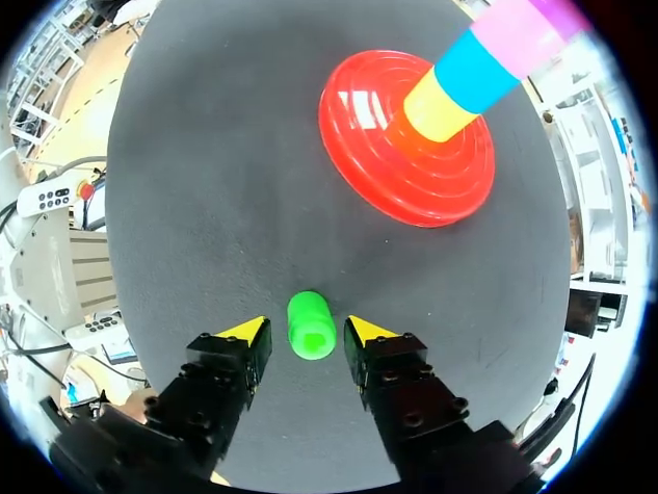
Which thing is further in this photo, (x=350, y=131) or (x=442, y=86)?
(x=350, y=131)

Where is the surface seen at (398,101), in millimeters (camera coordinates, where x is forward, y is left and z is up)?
(132, -54, 107)

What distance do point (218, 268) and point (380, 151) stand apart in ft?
0.450

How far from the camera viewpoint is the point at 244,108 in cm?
14.1

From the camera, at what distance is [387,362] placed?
0.255 feet

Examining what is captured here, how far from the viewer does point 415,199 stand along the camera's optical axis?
0.137 metres

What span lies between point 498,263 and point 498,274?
0.011 meters

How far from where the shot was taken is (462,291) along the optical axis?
0.167 meters

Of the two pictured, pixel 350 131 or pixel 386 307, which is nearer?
pixel 350 131

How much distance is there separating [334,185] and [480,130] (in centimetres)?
14.9

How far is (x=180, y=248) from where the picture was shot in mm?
138

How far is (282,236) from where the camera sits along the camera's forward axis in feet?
0.483

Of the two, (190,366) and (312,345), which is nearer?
(190,366)

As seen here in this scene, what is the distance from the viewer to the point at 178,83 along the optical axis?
13.0cm

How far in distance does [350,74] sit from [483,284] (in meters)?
0.217

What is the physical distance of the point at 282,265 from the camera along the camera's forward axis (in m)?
0.148

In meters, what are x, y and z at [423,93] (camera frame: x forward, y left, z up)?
(0.108, -0.064, 0.100)

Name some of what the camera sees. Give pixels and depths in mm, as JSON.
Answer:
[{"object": "green cylinder", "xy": [310, 326], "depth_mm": 96}]
